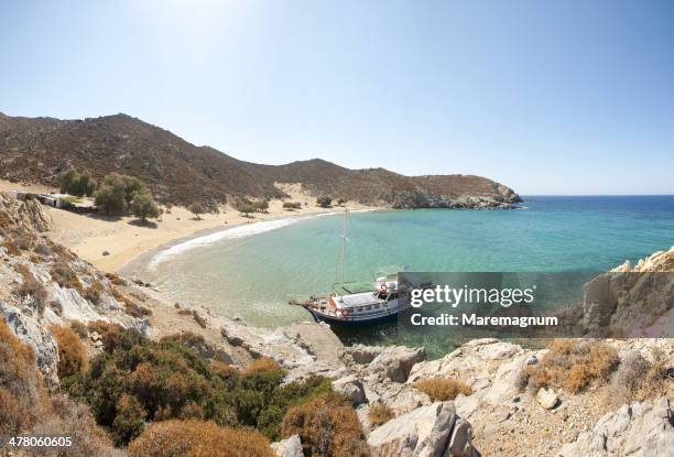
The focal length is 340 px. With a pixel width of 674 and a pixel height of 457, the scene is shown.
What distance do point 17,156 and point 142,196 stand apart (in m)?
43.5

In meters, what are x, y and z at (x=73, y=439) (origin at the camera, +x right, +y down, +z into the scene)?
(-4.12, 3.30, 5.35)

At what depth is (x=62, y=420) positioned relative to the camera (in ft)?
19.2

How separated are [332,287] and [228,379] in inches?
834

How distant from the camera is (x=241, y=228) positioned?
66.1 m

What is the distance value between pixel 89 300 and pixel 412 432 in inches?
544

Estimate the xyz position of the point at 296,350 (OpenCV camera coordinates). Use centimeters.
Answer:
(-215, 653, 1830)

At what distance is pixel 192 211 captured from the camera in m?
73.2

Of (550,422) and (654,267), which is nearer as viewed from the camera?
(550,422)

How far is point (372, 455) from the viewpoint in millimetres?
6824

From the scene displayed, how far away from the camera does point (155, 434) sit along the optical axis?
20.1 ft

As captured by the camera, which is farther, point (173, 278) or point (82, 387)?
point (173, 278)

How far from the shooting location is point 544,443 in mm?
7168

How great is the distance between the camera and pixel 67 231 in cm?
4159

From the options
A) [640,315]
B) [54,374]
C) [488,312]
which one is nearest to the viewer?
[54,374]

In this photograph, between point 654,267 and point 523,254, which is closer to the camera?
point 654,267

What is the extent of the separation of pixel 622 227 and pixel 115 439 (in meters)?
95.8

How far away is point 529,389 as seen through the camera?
8969mm

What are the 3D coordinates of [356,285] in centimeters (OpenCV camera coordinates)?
(166, 494, 2955)

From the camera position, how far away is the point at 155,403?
7789 millimetres

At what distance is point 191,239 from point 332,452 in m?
49.9

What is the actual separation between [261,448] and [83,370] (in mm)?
5370

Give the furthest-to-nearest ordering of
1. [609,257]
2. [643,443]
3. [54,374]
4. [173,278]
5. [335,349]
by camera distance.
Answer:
[609,257], [173,278], [335,349], [54,374], [643,443]
